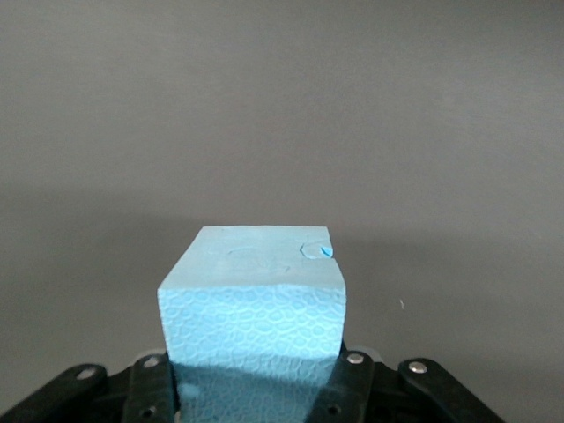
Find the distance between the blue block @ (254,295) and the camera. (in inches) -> 4.2 in
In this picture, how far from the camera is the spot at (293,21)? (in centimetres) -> 27.8 cm
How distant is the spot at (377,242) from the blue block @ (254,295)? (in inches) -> 8.9 in
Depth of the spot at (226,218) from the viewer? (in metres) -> 0.310 m
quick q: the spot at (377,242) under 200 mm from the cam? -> no
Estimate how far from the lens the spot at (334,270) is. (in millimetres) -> 118 mm
